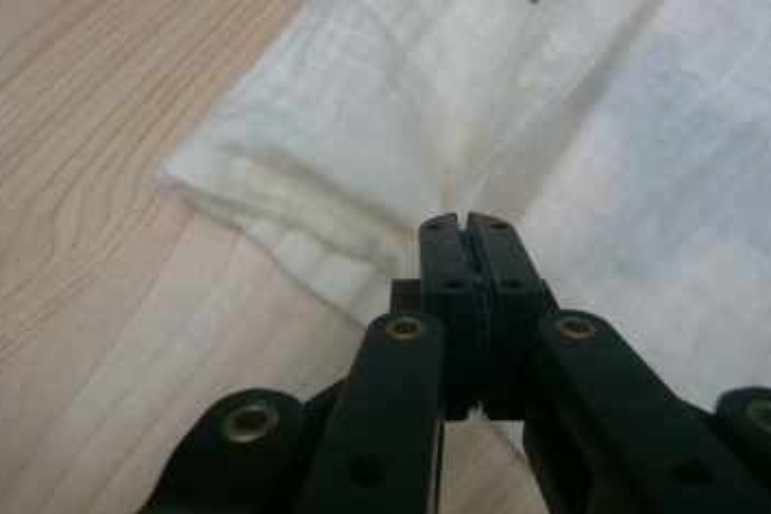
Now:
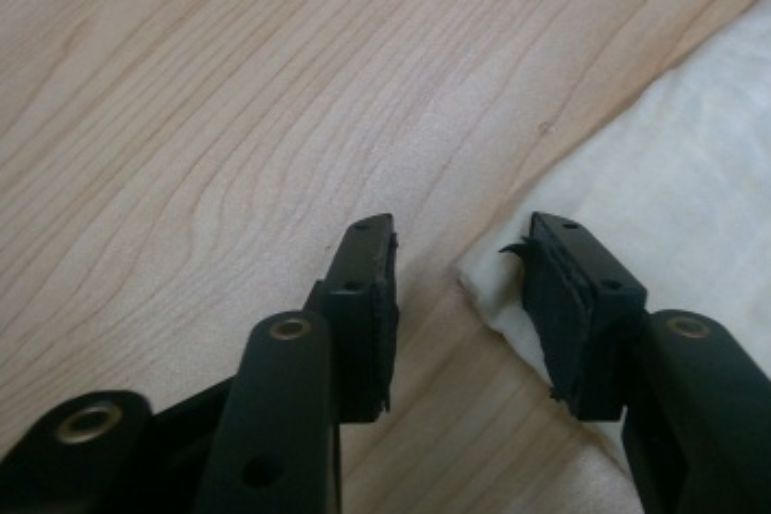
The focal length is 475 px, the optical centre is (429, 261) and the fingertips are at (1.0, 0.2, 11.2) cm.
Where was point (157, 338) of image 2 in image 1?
[20, 329]
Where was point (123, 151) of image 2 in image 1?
out of view
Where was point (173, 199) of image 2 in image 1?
[36, 205]
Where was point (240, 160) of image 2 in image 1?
[98, 168]
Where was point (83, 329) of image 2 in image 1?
out of view
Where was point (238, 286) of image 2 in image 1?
[94, 279]
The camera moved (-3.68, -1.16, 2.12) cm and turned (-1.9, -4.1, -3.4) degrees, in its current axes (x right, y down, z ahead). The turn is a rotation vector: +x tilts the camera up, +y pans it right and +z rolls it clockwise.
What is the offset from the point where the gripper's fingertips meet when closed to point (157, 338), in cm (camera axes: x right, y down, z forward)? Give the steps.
Same point in image 1: (20, 329)
Lens distortion: small
Corrected for the turn = (20, 329) rotated by (1.9, 4.1, 3.4) degrees = (74, 288)
Disparity in x = 74 - 157 = -83 px
Pixels from centre = 74 - 429 = -355 px
Depth = (focal length × move right - pixels from centre × move ahead) / disparity = (475 × (-3.68) - (-355) × 2.12) / (-83) = (-1748 - (-752.6)) / (-83) = -995.4 / (-83) = 12.0 cm
Right of the camera = (x - centre x) × depth / focal length = (157 - 429) × 12.0 / 475 = -6.9 cm
Down from the camera = (y - centre y) × depth / focal length = (338 - 261) × 12.0 / 475 = 1.9 cm
Offset = (right, down, depth) - fingertips = (-6.9, 1.9, 12.0) - (1.0, 0.2, 11.2) = (-7.9, 1.7, 0.8) cm
Would the fingertips close on that exact spot? no
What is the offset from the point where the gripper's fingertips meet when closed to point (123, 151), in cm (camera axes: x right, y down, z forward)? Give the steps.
Same point in image 1: out of view, so can't triangulate
Estimated depth ≈ 12.9 cm
Right of the camera = (x - centre x) × depth / focal length = (123 - 429) × 12.9 / 475 = -8.3 cm
Down from the camera = (y - centre y) × depth / focal length = (151 - 261) × 12.9 / 475 = -3.0 cm
Offset = (right, down, depth) - fingertips = (-8.3, -3.0, 12.9) - (1.0, 0.2, 11.2) = (-9.3, -3.2, 1.7) cm
Would the fingertips close on that exact spot? no
